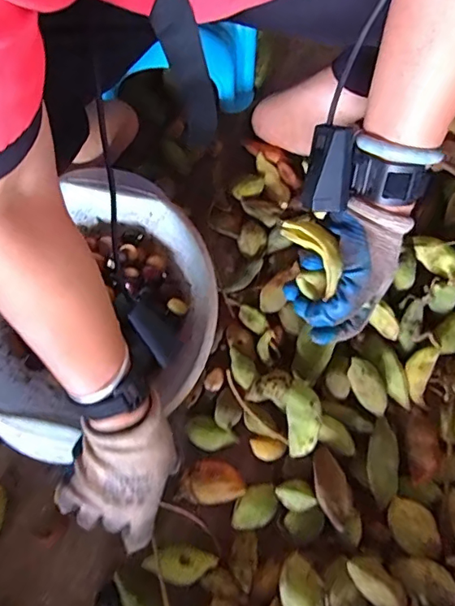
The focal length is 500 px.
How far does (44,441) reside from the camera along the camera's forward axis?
0.48 metres

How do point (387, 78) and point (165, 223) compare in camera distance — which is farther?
point (165, 223)

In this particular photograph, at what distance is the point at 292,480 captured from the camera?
1.771 ft

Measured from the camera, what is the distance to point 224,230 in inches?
23.65

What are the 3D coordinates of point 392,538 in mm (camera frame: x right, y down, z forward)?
(151, 216, 521)

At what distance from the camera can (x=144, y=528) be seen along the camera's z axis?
46.9cm

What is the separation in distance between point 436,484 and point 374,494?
0.06 metres

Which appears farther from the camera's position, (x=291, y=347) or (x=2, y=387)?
(x=291, y=347)

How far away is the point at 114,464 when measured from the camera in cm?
43.1

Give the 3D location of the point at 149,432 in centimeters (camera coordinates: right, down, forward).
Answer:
(-6.7, 10.5, 42.6)

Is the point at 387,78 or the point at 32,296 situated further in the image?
the point at 387,78

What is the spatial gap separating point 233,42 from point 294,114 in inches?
4.88

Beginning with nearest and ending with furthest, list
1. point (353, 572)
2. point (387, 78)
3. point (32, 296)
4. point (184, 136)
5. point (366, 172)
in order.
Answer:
point (32, 296) < point (387, 78) < point (366, 172) < point (353, 572) < point (184, 136)

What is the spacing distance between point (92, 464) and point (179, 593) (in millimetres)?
178

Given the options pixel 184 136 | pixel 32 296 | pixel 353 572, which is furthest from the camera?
pixel 184 136

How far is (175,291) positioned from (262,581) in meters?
0.30

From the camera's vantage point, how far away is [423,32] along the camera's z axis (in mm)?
335

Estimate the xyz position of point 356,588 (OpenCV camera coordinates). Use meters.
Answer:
(0.114, 0.257, 0.510)

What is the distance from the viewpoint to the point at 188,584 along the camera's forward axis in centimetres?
53.1

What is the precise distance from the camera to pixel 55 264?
0.30 meters

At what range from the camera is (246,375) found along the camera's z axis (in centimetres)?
56.2

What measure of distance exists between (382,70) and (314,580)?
450 mm

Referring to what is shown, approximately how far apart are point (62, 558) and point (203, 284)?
322 mm
